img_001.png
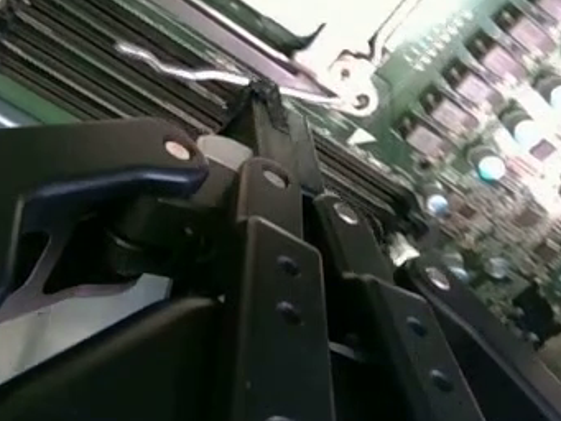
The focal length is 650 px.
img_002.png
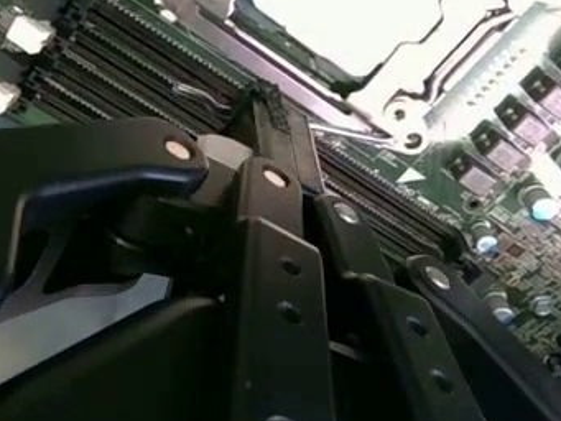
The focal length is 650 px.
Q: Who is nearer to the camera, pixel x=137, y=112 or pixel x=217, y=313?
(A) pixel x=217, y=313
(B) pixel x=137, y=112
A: A
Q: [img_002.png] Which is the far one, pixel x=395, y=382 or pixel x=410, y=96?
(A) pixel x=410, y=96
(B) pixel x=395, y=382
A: A
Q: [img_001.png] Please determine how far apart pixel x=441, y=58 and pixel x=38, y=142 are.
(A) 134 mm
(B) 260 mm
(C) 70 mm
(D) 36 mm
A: A
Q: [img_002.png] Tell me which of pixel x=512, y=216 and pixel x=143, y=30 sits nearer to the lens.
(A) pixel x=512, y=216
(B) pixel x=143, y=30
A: B
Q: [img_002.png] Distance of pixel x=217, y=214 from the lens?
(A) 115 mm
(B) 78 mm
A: A
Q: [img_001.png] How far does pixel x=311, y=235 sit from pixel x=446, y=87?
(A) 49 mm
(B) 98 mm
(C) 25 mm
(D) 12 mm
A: B
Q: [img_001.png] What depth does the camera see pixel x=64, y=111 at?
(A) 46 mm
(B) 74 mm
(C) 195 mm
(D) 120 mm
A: C
